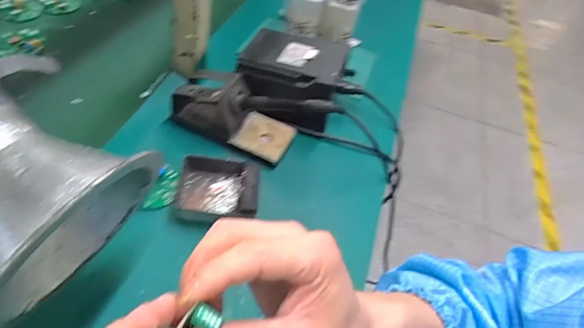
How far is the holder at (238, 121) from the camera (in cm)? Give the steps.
Edges: (179, 87), (294, 138)
Real size ≈ 17.0 cm
Size in the image = sqrt((294 - 179)^2 + (138 - 87)^2) = 126 px
Focal length ≈ 410 px
Distance = focal length * real size / size in the image = 410 * 17.0 / 126 = 55.3 cm
